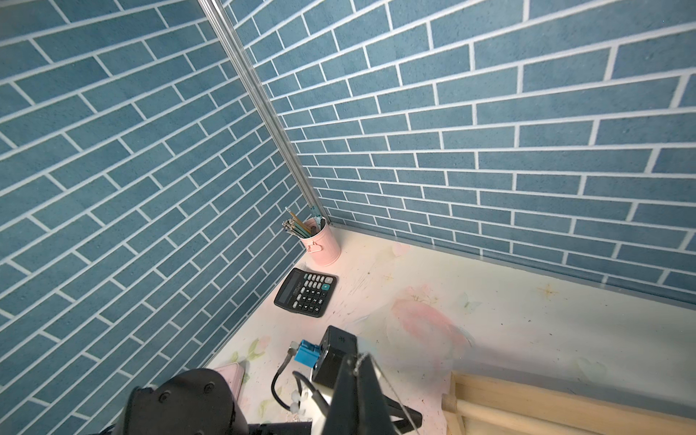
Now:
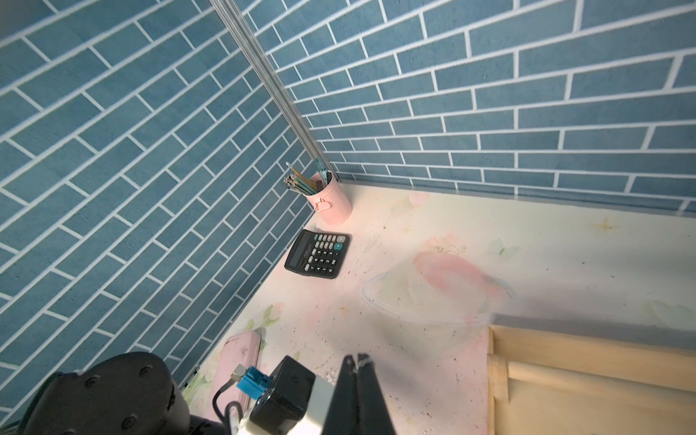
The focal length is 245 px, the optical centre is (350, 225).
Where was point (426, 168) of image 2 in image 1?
[408, 223]
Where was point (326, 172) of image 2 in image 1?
[320, 218]
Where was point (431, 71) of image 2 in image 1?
[413, 152]
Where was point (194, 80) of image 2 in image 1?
[214, 132]
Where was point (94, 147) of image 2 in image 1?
[118, 184]
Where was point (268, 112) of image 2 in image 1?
[273, 161]
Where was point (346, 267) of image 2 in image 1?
[331, 307]
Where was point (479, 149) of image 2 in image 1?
[450, 215]
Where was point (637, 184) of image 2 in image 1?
[570, 259]
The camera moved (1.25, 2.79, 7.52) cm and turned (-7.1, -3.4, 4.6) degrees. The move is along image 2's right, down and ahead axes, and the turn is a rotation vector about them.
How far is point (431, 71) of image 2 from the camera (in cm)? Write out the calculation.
Match in image 1: (413, 152)
Lens distortion: small, but non-square pixels can throw off triangulation
Estimated depth ≈ 42.7 cm
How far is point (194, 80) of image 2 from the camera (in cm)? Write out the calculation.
Match in image 1: (214, 132)
Lens distortion: small, but non-square pixels can throw off triangulation
Estimated depth ≈ 54.5 cm
